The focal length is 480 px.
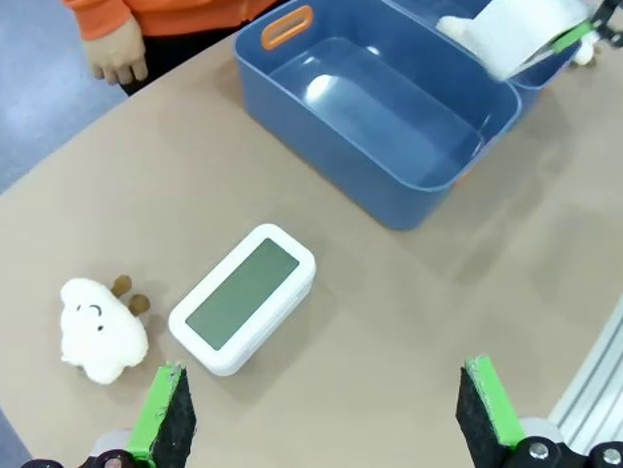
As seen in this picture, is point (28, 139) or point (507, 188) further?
point (28, 139)

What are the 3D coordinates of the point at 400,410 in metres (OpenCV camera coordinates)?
(0.081, 0.161, 0.418)

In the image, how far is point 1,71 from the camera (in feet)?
5.80

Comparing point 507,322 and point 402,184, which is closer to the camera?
point 402,184

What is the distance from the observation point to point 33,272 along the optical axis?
45.3 centimetres

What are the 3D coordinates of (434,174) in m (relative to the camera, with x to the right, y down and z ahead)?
(0.138, -0.068, 0.527)

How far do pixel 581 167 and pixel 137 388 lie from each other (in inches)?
23.06

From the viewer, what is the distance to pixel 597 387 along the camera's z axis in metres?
0.58

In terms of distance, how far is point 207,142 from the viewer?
0.54m

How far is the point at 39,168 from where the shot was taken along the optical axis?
50.9 centimetres

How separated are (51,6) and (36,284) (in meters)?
2.19

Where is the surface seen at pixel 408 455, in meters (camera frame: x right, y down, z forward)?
(0.086, 0.200, 0.400)

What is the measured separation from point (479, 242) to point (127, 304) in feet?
1.22

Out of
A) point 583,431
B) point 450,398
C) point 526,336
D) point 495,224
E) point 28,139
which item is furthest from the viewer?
point 28,139

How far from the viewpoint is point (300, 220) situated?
50.0cm

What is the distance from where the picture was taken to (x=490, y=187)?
53.6cm

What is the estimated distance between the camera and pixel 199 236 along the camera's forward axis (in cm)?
48.4

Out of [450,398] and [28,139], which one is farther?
[28,139]

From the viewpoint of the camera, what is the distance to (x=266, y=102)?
49.9 centimetres

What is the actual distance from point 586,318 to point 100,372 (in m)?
0.50

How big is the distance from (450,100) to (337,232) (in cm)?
22.7

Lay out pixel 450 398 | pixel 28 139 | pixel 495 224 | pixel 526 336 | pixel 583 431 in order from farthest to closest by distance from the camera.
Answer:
pixel 28 139, pixel 583 431, pixel 495 224, pixel 526 336, pixel 450 398

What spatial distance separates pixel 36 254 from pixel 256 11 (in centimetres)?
50.7
